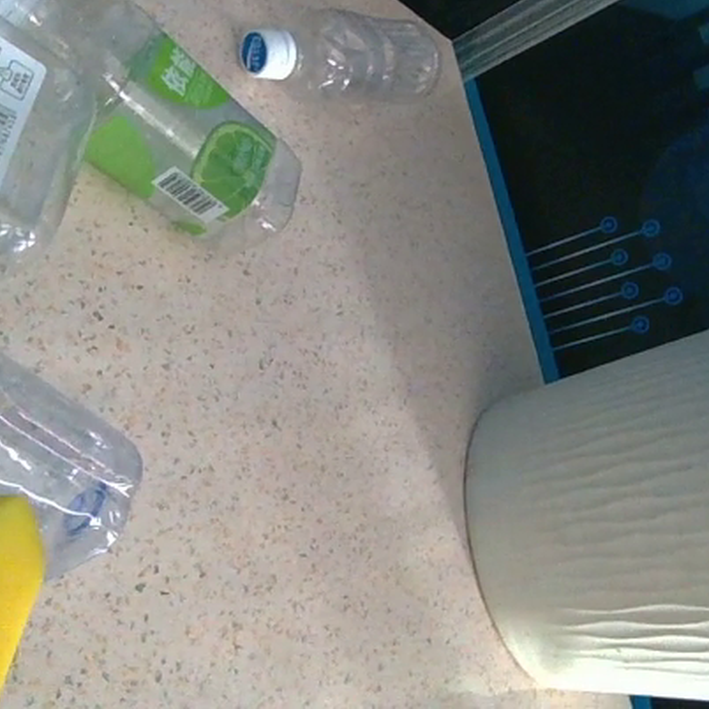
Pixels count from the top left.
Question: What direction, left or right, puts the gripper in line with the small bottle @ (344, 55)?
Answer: Hmm, left.

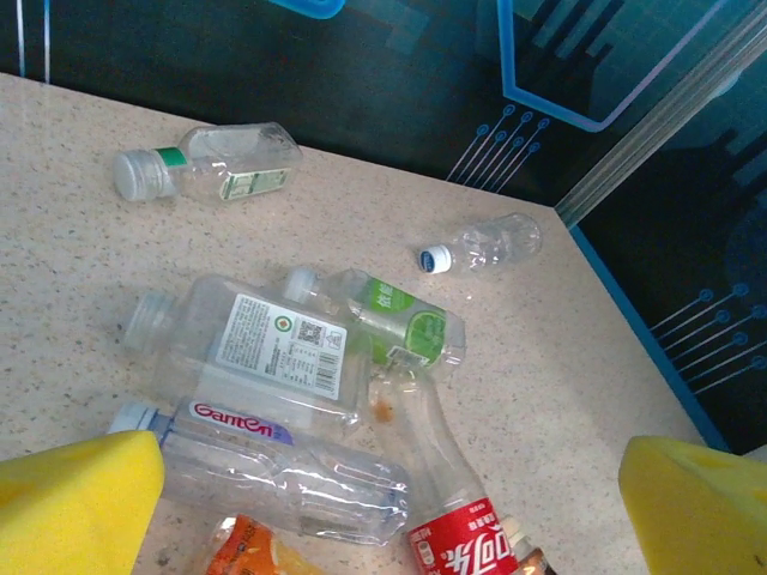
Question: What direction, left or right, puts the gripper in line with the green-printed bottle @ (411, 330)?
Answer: Hmm, right.

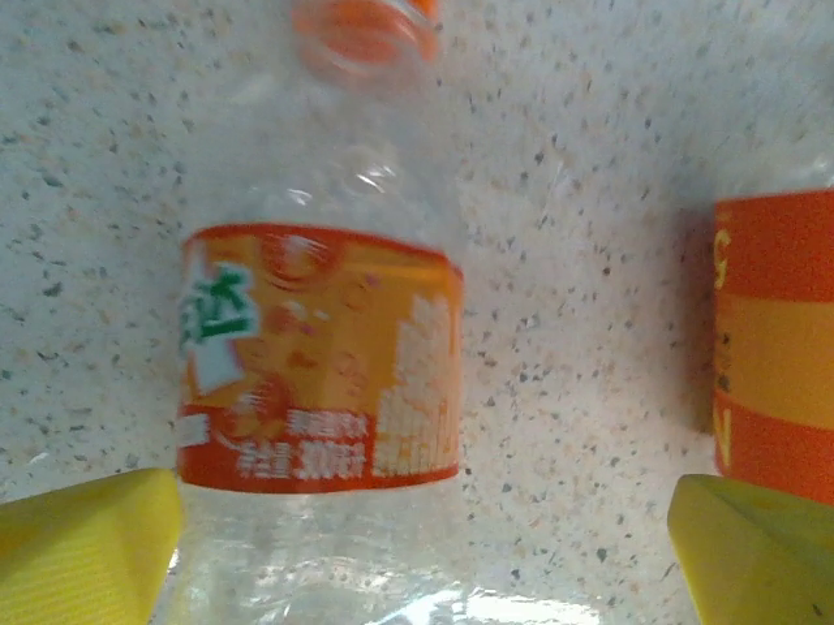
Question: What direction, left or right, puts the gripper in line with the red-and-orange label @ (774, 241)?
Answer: Hmm, right.

